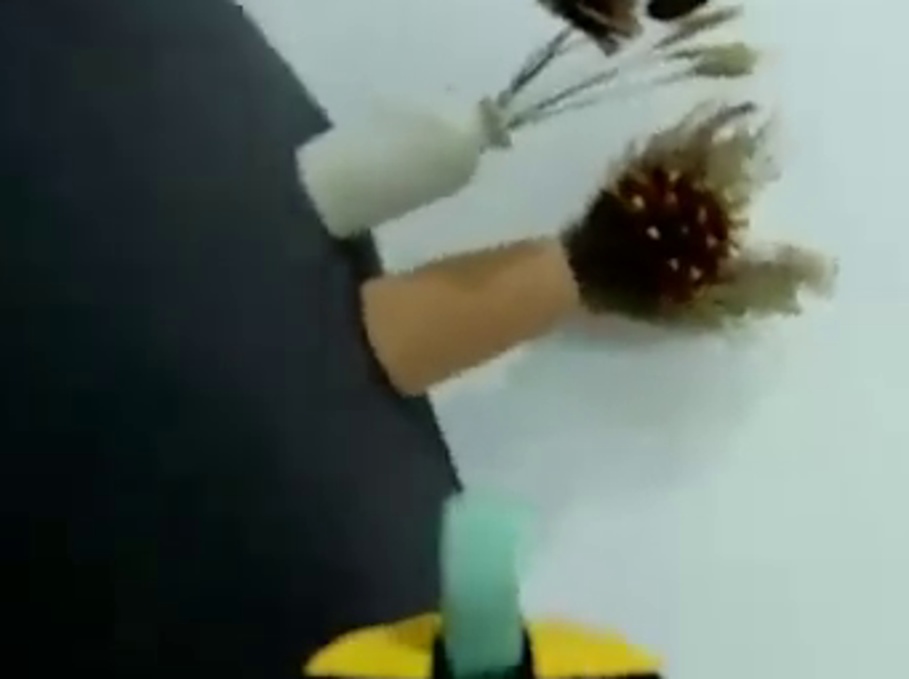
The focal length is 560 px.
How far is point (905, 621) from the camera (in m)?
0.463
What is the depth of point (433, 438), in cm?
45.7
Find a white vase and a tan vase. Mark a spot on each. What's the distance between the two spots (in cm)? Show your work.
White vase: pixel (369, 174), depth ≈ 34.8 cm
Tan vase: pixel (446, 318), depth ≈ 36.0 cm
Offset in the image plane ≈ 10.7 cm
Depth offset = 36.0 - 34.8 = 1.2 cm
Total distance = √(offset in the image plane² + depth offset²) = √(10.7² + 1.2²) = 10.8 cm
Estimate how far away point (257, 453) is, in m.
0.169
